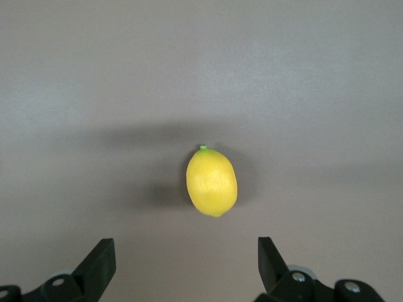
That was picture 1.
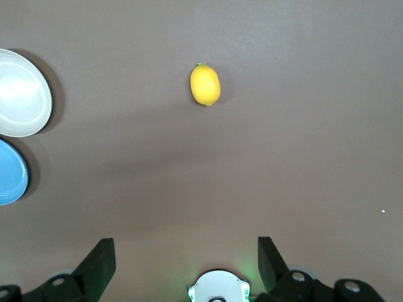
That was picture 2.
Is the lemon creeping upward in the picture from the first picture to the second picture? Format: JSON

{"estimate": "yes"}

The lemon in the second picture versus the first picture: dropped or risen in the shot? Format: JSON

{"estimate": "risen"}

